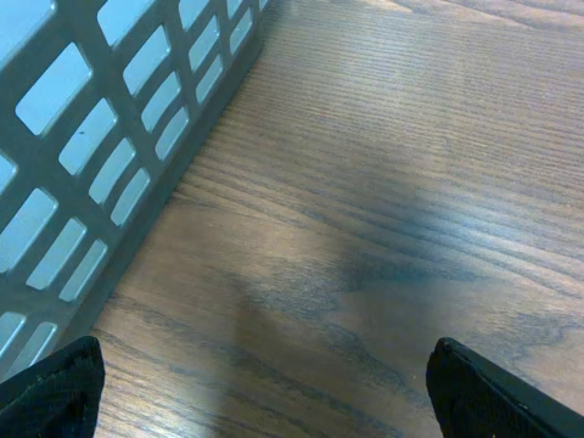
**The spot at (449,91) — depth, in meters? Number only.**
0.245

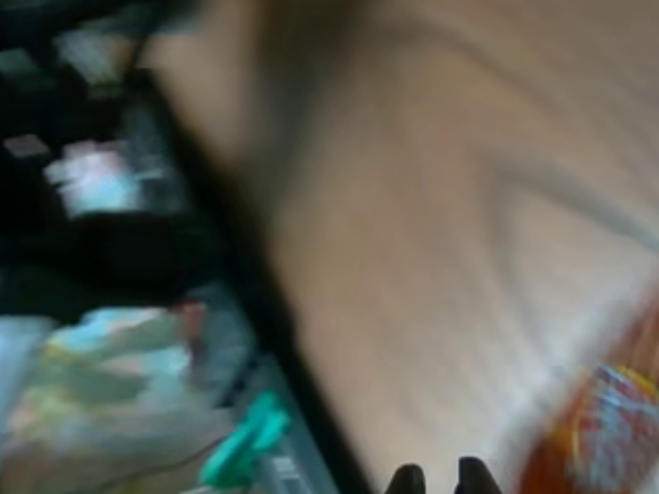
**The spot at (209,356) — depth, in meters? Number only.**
0.435

